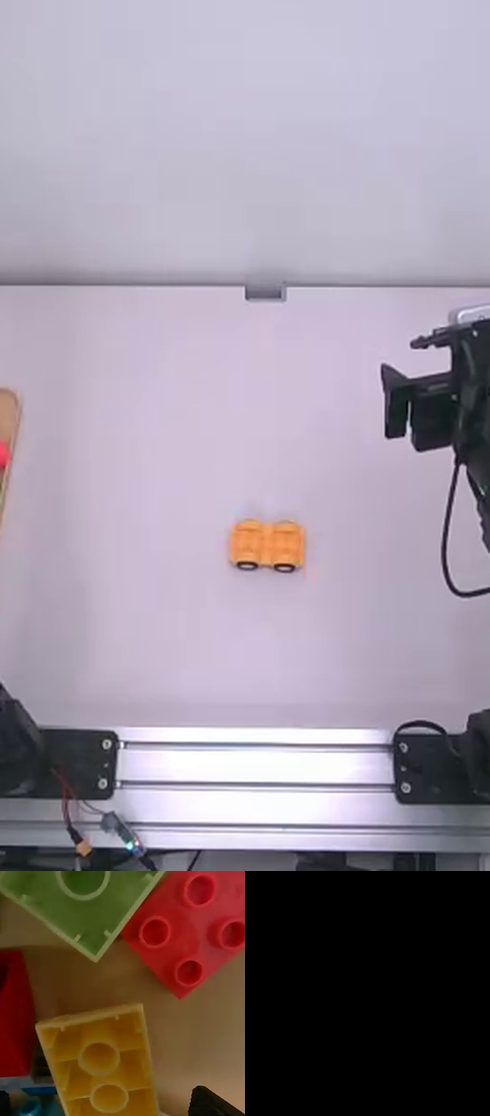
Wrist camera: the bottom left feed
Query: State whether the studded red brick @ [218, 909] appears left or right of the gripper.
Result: right
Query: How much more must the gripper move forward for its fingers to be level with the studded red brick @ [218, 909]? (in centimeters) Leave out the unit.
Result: 1.1
